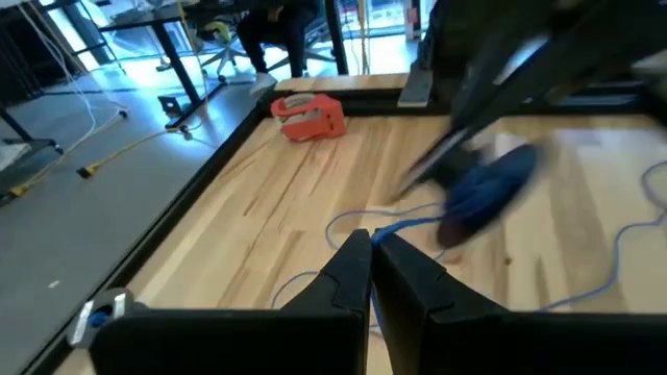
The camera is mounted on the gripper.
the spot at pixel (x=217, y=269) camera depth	16.5in
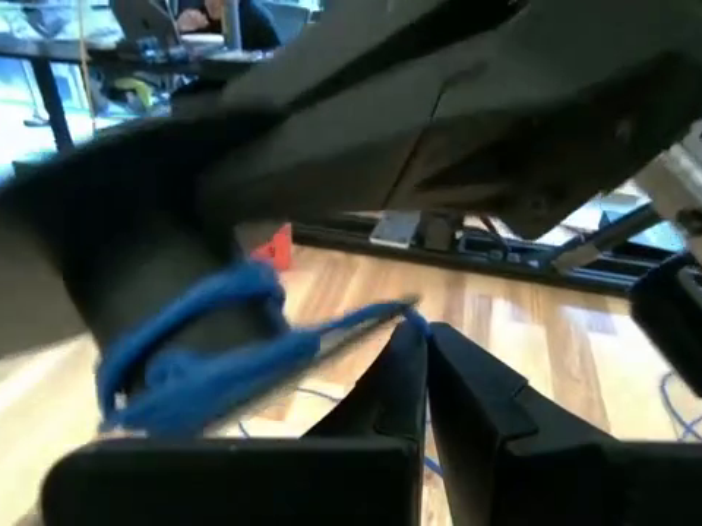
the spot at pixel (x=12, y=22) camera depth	90.4in
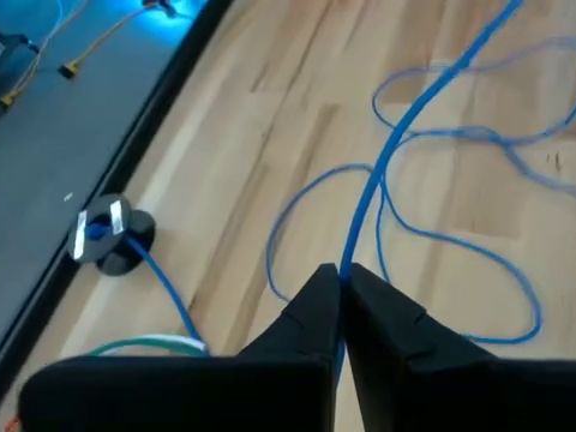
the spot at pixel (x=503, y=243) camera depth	9.6in
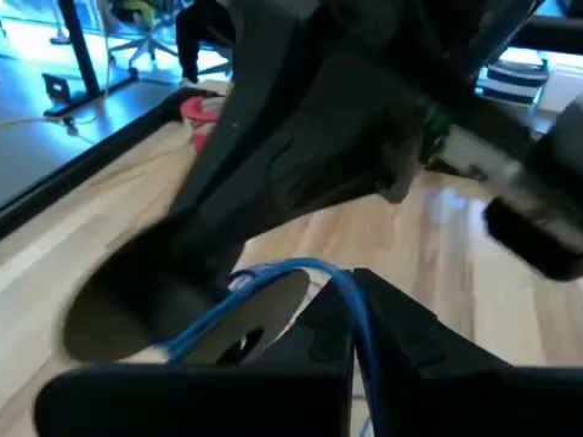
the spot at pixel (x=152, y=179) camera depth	18.9in
